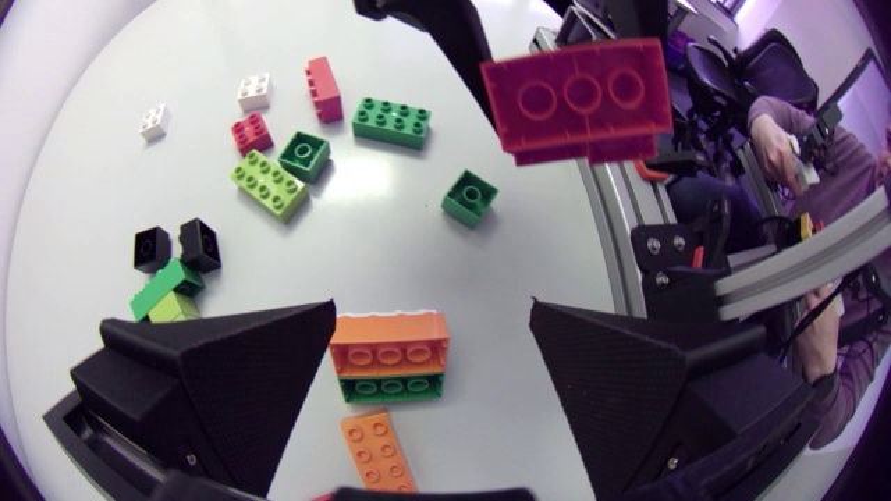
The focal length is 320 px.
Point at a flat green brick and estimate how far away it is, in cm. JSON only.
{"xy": [389, 124], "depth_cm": 25.3}
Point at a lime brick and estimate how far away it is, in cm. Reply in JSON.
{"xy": [270, 187], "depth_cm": 21.8}
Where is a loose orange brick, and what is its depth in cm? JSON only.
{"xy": [373, 452], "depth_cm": 15.9}
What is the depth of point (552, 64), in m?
0.086
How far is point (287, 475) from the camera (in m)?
0.156
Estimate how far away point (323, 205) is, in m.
0.238
